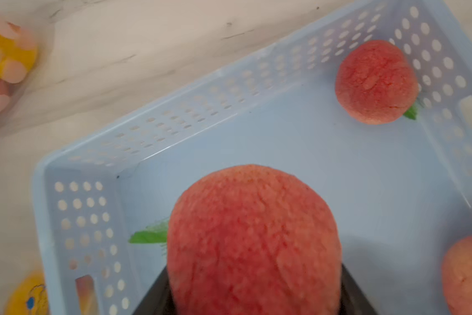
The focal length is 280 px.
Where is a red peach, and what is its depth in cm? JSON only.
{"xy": [253, 260], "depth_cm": 7.0}
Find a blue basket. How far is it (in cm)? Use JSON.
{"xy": [453, 175], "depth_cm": 24.1}
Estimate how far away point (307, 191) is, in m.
0.083
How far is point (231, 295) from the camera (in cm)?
6.9
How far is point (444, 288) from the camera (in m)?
0.207
